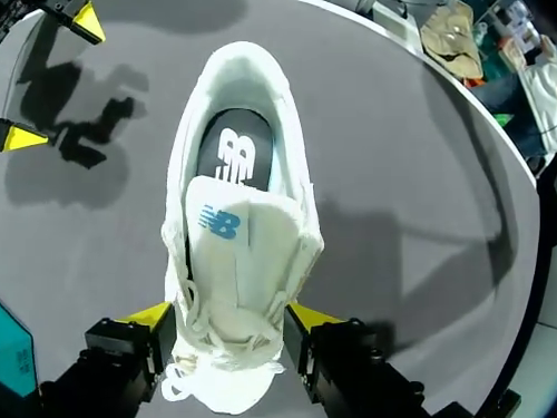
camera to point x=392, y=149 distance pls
About 25.3 centimeters.
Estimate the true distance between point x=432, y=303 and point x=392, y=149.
About 20.3 centimeters.
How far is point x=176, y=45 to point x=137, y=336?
About 31.1 centimeters.
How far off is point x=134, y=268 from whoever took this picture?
About 19.6 centimeters.
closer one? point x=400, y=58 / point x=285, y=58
Point x=285, y=58.
